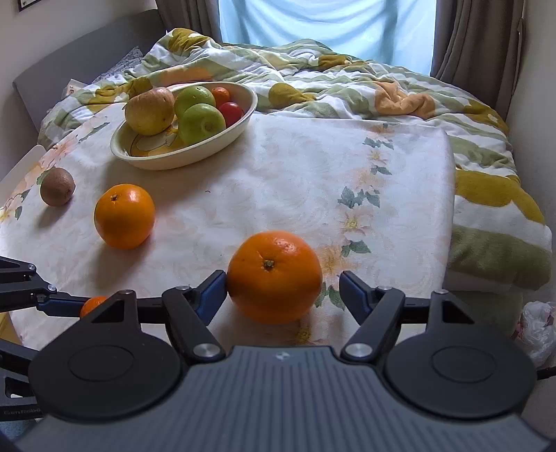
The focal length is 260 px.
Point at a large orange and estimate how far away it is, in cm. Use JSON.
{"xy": [274, 277], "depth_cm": 12.4}
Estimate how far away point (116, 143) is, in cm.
26.5
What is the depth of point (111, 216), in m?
0.172
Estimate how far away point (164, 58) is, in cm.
97.4
